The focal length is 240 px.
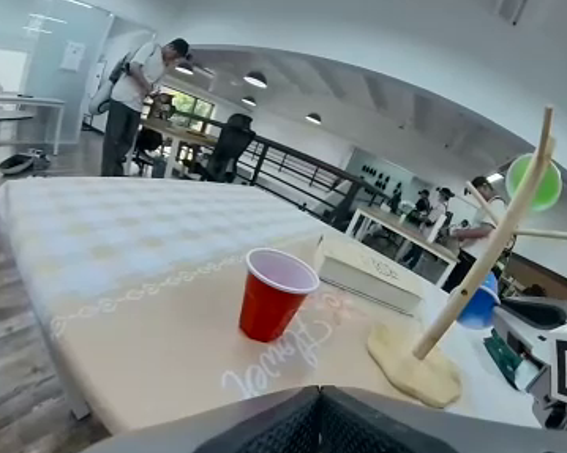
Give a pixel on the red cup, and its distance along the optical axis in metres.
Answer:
(274, 292), 0.196 metres

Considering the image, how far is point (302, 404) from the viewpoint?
0.079m

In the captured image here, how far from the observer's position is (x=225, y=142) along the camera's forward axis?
2610 mm

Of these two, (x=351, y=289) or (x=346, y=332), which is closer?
(x=346, y=332)

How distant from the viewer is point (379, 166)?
456.7 centimetres

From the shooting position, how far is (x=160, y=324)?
7.80 inches

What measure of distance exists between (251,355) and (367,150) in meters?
4.969

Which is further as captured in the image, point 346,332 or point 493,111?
point 493,111

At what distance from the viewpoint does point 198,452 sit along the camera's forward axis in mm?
48

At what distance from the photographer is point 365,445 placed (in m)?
0.057

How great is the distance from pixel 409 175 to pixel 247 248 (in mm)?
4810

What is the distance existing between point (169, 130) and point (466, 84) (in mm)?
3279

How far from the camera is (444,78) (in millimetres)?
2164

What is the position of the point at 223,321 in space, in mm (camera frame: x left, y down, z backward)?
(64, 96, -234)

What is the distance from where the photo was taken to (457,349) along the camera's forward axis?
33.4 cm

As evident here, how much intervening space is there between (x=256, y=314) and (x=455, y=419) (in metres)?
0.181

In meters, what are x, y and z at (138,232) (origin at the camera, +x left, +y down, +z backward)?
(0.215, 0.003, -0.336)

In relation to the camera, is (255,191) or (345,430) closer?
(345,430)
